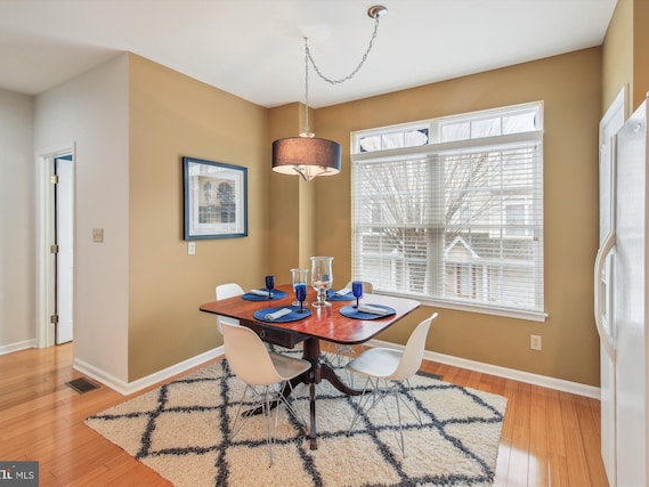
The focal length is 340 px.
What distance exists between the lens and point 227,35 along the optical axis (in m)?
2.46

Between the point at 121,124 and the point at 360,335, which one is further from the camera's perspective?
the point at 121,124

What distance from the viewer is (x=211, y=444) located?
6.65 ft

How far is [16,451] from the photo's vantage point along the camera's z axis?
1991 mm

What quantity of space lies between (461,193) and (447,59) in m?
1.12

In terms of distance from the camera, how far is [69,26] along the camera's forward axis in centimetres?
233

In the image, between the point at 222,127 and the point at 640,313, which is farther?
the point at 222,127

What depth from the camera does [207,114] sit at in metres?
3.29

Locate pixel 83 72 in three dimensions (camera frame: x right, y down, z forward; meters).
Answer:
(-2.15, -1.53, 3.04)

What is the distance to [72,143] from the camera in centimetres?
315

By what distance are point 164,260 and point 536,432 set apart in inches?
119

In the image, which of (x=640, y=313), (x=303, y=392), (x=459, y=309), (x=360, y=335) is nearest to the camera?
(x=640, y=313)

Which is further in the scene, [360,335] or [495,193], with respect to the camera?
[495,193]

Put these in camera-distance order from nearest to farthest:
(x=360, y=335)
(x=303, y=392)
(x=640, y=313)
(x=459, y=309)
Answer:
(x=640, y=313) → (x=360, y=335) → (x=303, y=392) → (x=459, y=309)

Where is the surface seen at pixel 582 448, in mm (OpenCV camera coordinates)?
(1516, 1208, 1995)

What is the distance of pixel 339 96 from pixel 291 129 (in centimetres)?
63

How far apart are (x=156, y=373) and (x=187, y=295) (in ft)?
2.27

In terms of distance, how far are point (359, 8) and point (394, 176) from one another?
1.65m

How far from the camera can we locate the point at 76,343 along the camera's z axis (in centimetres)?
316

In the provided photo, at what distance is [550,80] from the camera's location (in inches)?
107

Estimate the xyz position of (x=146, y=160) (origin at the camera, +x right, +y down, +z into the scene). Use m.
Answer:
(-1.46, -0.68, 2.79)

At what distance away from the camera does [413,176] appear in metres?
3.38

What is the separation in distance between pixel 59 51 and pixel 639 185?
3.71 meters
